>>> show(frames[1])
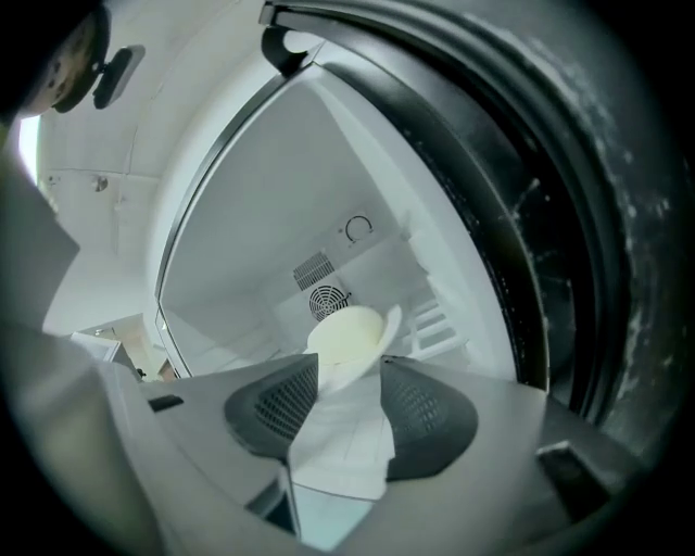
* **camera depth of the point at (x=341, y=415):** 13 inches.
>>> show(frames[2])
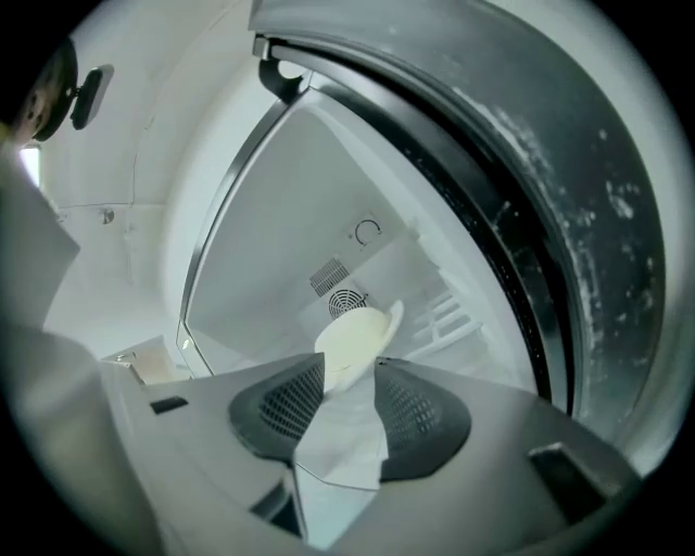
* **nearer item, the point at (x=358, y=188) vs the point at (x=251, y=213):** The point at (x=251, y=213).
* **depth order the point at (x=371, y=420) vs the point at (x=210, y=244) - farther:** The point at (x=371, y=420).
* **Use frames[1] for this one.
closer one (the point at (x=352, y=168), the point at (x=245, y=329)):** The point at (x=352, y=168).
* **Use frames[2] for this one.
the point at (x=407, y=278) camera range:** 11 inches.
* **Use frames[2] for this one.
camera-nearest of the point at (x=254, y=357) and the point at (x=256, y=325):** The point at (x=254, y=357).
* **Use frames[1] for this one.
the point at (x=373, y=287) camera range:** 11 inches.
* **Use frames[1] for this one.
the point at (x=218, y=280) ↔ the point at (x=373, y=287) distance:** 11 inches.
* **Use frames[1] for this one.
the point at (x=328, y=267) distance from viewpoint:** 12 inches.
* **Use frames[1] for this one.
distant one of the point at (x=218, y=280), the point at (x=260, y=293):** The point at (x=260, y=293).
